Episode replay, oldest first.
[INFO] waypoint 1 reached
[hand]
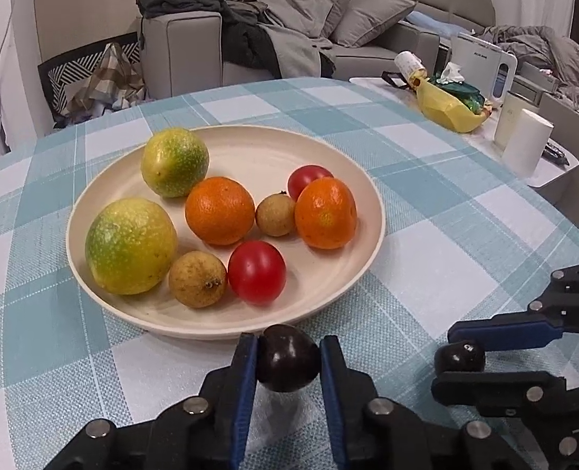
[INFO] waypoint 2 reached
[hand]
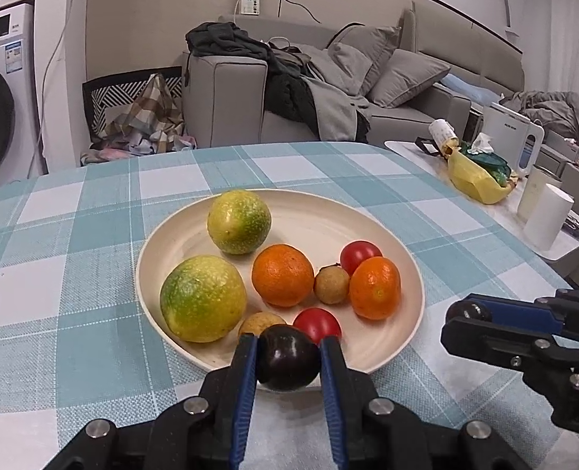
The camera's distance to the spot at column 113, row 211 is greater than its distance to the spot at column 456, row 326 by 6.4 inches.
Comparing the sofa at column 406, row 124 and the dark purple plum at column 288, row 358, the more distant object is the sofa.
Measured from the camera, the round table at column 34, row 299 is 7.3 inches away.
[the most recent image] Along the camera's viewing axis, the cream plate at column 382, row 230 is 10.4 inches out.
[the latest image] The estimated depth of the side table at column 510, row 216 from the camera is 24.2 inches.
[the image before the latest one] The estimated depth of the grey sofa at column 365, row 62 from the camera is 47.6 inches.
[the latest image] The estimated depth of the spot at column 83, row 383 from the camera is 5.7 inches.
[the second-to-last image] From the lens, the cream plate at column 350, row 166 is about 9.0 inches away.
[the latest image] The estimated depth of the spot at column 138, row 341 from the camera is 6.9 inches.
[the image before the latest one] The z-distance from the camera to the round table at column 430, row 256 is 8.0 inches.
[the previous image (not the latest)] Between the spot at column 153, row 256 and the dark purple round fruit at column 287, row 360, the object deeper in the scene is the spot at column 153, row 256.
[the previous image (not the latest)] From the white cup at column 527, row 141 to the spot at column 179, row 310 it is 24.8 inches.
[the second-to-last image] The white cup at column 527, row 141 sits 18.5 inches from the camera.
